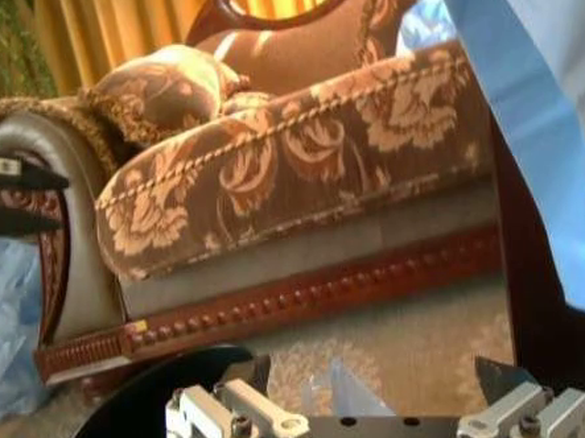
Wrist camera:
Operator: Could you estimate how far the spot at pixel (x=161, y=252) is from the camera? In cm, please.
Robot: I'd estimate 100.8 centimetres.
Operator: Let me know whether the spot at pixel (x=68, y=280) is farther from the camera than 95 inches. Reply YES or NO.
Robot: NO
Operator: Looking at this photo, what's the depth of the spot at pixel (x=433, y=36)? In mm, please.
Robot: 1168 millimetres or so.
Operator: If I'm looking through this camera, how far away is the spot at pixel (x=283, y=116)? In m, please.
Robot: Maybe 0.939 metres.
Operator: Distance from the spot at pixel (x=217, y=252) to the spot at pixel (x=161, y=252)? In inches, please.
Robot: Somewhere around 4.9 inches.
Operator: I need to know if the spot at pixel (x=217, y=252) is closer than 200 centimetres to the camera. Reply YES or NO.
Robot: YES
